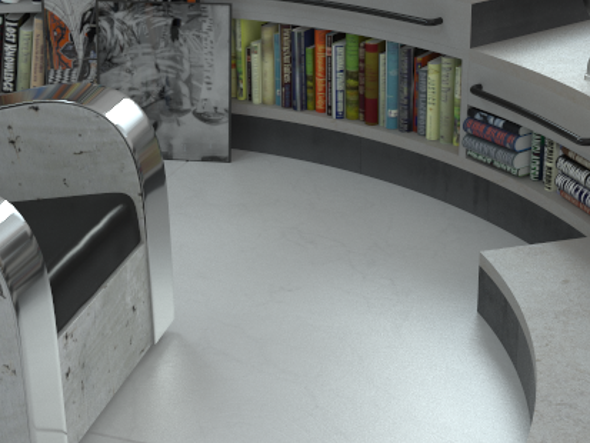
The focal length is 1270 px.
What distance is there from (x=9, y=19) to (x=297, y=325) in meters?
1.90

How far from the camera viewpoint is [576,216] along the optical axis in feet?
11.5

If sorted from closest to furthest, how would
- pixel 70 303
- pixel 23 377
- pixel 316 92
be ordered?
pixel 23 377 < pixel 70 303 < pixel 316 92

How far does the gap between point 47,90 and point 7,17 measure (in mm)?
1626

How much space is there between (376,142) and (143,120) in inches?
51.9

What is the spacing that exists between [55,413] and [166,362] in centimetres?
58

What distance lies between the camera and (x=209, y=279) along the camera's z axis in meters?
3.56

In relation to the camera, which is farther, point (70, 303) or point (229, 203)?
point (229, 203)

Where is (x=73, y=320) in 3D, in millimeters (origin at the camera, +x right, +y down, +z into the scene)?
(-470, 210, 2668)

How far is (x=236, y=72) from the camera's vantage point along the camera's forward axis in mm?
4460

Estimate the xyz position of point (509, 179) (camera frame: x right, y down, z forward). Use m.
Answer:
(0.63, -0.12, 3.77)

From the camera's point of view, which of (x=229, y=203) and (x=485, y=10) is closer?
(x=485, y=10)

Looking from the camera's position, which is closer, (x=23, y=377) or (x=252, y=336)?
(x=23, y=377)

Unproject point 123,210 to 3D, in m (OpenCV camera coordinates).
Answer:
(-0.40, -0.03, 2.93)

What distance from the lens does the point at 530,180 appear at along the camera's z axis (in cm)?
374

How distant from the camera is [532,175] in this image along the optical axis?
374 cm

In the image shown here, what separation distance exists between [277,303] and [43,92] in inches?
34.1

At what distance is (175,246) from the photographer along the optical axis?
148 inches

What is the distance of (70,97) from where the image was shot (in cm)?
296

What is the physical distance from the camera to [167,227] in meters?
3.16

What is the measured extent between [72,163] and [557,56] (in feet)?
4.92

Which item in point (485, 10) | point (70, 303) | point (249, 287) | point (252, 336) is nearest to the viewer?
point (70, 303)

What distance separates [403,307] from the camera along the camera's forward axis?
3386 millimetres
